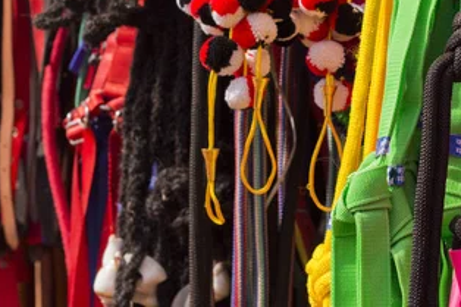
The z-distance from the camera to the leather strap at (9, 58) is 2.26 m.
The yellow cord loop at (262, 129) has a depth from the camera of 1.67 m.
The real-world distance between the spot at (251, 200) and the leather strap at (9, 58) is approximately 0.66 m.
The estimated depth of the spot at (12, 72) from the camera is 2.26 m.
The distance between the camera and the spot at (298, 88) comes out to 1.74 m.
